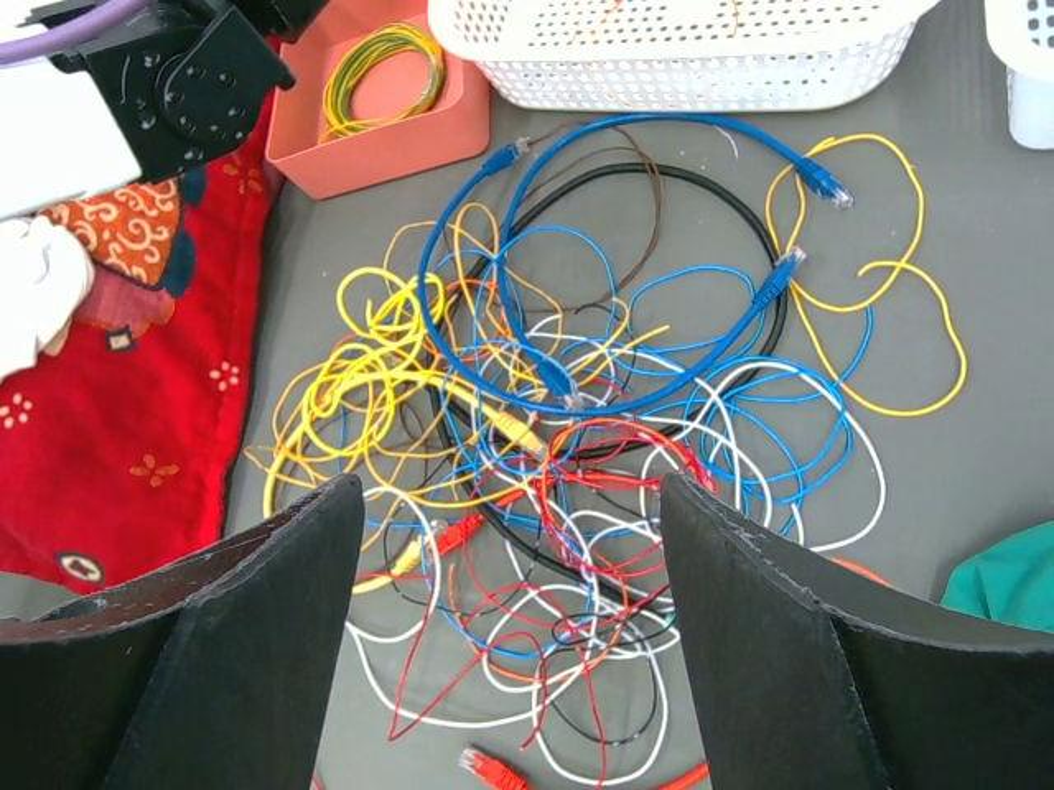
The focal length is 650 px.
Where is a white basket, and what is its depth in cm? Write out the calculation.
Location: (708, 56)
Opposite edges: (461, 55), (900, 55)
Size in the image = 900 − 461 = 439 px
Physical size ≈ 28.6 cm
Depth = focal length × physical size ÷ size in the image = 650 × 28.6 ÷ 439 = 42.3 cm
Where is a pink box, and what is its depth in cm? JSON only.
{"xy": [452, 132], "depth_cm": 50.7}
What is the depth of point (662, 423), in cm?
40.7
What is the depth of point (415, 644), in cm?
41.8
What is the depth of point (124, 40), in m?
0.24
